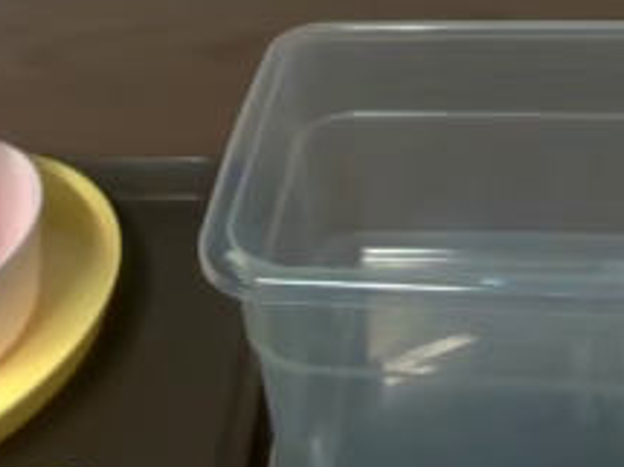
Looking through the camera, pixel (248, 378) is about 32.8 centimeters away.
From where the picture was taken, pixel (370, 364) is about 27.2 centimeters away.
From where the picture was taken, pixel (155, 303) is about 36.4 centimeters away.
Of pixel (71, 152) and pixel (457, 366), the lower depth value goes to pixel (457, 366).
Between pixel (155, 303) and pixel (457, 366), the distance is 13.9 centimeters.
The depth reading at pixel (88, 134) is 46.6 centimeters.
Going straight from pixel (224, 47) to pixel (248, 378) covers 25.1 centimeters.
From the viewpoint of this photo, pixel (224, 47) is 52.5 centimeters away.
